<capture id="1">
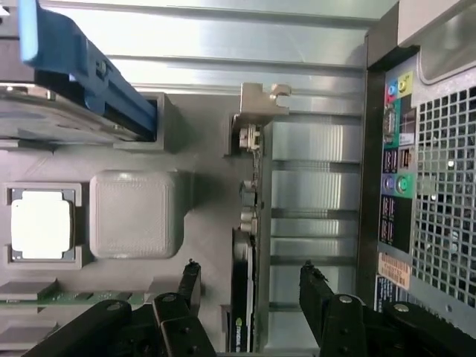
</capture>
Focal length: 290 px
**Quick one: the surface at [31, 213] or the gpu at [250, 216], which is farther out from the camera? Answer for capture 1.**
the surface at [31, 213]

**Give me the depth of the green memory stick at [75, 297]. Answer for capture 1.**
around 21.8cm

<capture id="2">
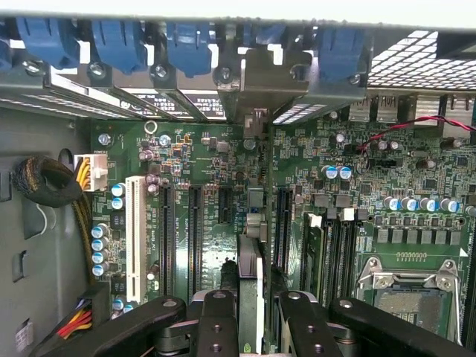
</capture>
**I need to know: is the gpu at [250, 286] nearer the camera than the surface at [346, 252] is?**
yes

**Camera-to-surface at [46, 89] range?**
around 9.6cm

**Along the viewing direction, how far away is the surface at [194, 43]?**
around 7.9cm

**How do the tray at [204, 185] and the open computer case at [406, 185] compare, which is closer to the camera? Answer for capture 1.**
the open computer case

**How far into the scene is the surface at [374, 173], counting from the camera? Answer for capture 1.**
around 22.9cm

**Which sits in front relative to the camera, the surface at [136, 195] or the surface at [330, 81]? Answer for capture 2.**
the surface at [330, 81]

